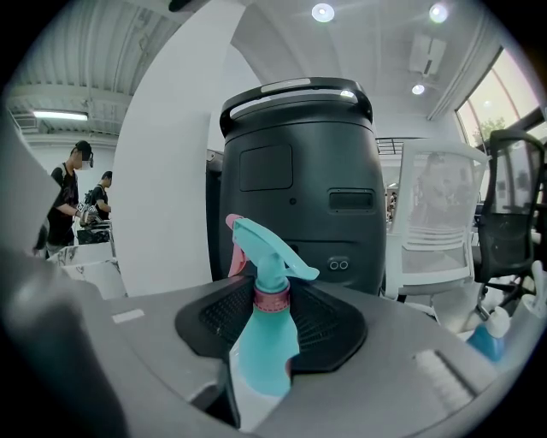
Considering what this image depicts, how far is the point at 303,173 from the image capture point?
30.5cm

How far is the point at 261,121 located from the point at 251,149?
0.092 meters

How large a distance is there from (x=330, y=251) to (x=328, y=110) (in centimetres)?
37.6

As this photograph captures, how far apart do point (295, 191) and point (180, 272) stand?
1.224 ft

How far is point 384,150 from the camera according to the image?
372.1cm

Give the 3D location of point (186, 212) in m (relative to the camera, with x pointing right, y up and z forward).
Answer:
(-0.236, 0.005, 0.305)

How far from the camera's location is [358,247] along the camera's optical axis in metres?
0.283

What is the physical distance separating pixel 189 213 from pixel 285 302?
0.335m

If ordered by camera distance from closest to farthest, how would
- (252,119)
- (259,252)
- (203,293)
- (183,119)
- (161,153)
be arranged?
(203,293) < (259,252) < (161,153) < (183,119) < (252,119)

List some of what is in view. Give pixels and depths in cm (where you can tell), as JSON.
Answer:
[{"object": "white chair", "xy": [435, 231]}, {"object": "teal spray bottle", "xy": [264, 346]}, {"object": "tall black machine", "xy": [298, 187], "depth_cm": 30.9}]

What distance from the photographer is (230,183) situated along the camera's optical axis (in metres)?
0.374

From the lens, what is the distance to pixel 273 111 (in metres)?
0.320

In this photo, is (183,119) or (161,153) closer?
(161,153)

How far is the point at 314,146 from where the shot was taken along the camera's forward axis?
0.296 metres

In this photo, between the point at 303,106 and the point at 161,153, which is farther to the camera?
the point at 303,106

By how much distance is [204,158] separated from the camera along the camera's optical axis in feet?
1.116

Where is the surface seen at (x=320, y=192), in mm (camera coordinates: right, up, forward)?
(109, 52, 297)

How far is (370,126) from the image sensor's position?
11.37 inches
